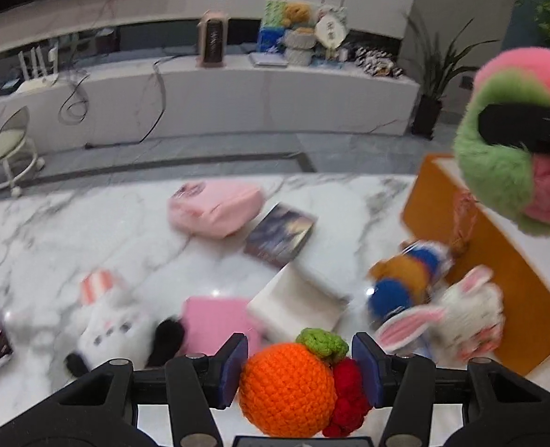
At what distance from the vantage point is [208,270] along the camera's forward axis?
39.9 cm

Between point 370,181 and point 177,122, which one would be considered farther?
point 177,122

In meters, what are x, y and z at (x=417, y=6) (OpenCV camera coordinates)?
(0.733, -1.199, 1.514)

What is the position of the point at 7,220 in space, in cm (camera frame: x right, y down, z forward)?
(-42.0, -1.7, 42.8)

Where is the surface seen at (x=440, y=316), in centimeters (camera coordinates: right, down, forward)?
(14.7, 8.1, 27.9)

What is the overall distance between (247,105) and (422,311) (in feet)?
4.392

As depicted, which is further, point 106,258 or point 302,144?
point 302,144

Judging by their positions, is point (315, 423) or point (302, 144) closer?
point (315, 423)

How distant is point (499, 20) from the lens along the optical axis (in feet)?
5.225

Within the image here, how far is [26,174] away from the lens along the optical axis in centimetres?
121.0

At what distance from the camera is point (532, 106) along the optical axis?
94mm

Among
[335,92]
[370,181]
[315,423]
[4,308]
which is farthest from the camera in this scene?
[335,92]

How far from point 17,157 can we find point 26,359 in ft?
4.319

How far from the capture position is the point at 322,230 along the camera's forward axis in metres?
0.471

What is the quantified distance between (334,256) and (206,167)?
0.975 m

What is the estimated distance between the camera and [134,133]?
1407 mm

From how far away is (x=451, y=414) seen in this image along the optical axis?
27.9 cm

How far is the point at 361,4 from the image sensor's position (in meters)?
1.475

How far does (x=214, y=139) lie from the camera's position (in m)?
1.488

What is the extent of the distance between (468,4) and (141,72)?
1794mm

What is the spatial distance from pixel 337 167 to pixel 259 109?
1.429 feet

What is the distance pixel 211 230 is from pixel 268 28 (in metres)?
1.425

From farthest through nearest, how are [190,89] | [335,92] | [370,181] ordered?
[335,92] → [190,89] → [370,181]
